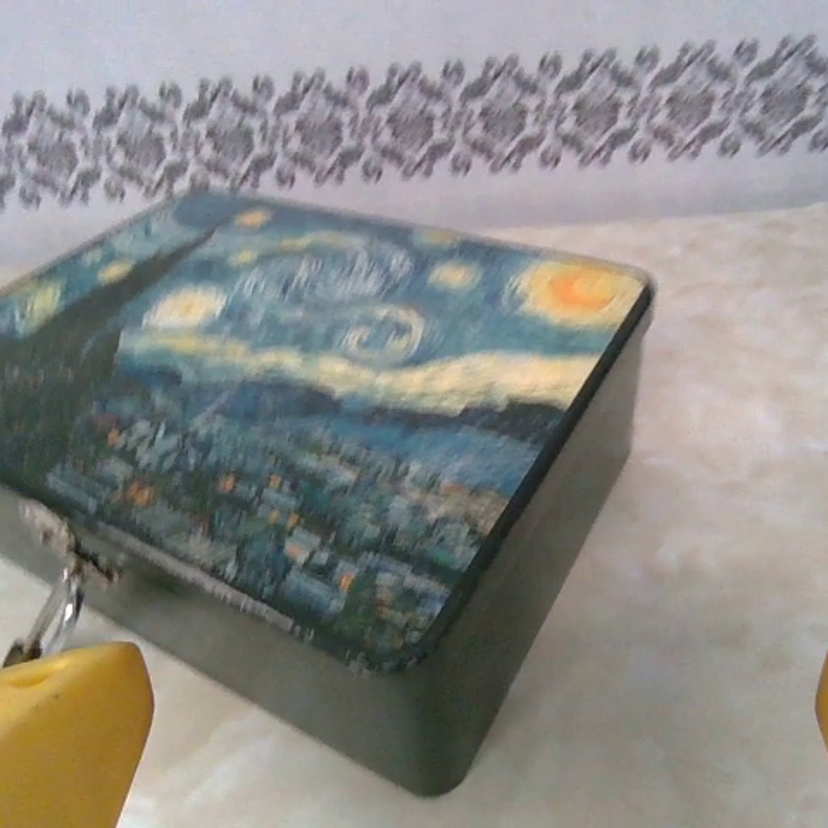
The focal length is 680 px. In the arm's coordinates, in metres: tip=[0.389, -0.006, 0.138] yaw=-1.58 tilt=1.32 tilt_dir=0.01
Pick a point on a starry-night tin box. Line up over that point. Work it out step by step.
Starry-night tin box: at (333, 435)
Going straight down, the gripper lands: below the image
Offset right in the image ≈ -0.046 m
Offset up in the image ≈ 0.101 m
Image right, in the arm's axes = (cos(yaw), sin(yaw)) = (cos(-1.58), sin(-1.58)) = (-0.009, -1.000)
Image up, in the arm's axes = (-sin(yaw), cos(yaw)) = (1.000, -0.009)
Move = offset right × image right + offset up × image up = -0.046 × (-0.009, -1.000) + 0.101 × (1.000, -0.009) = (0.101, 0.045) m
New position = tip + move = (0.389, -0.006) + (0.101, 0.045) = (0.490, 0.039) m
Length of the move = √(0.101² + 0.045²) = 0.111 m
Already lined up (within 0.02 m)? 0.111 ≥ 0.02, so no
